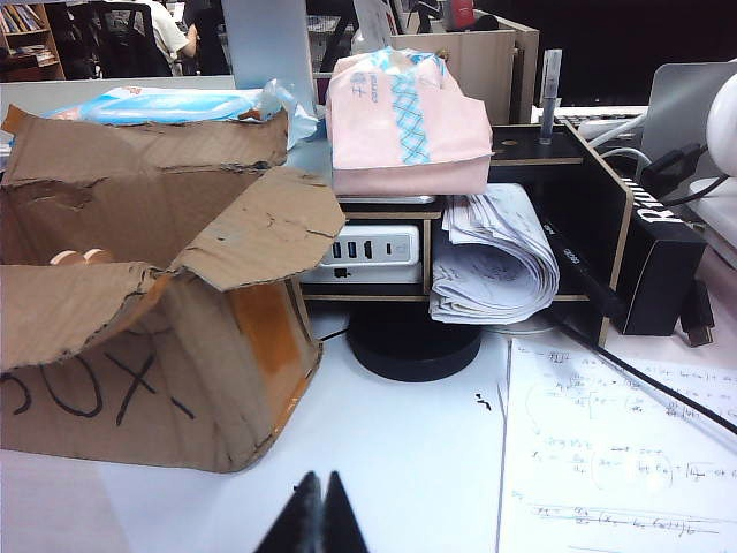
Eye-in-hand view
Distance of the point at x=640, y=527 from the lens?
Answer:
Somewhere near 0.262 m.
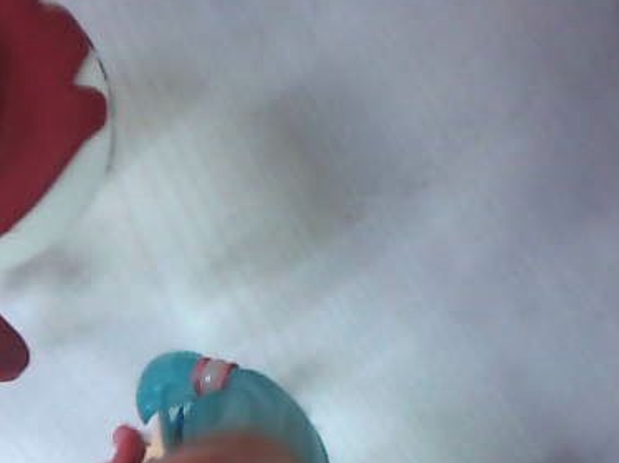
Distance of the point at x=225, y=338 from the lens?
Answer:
Somewhere near 0.197 m.
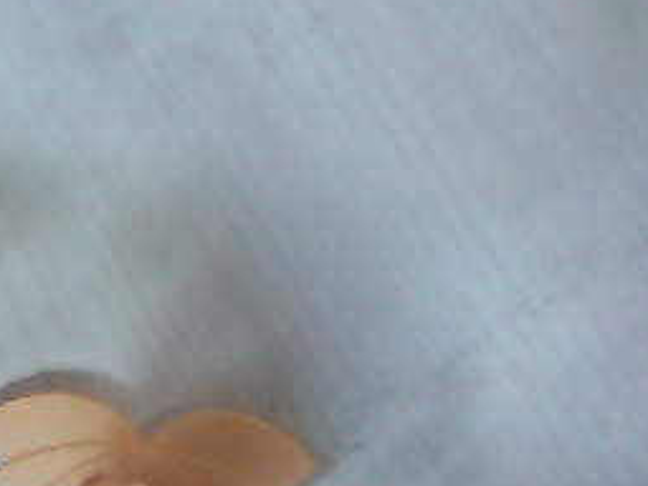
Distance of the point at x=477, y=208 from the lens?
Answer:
Somewhere near 0.170 m.
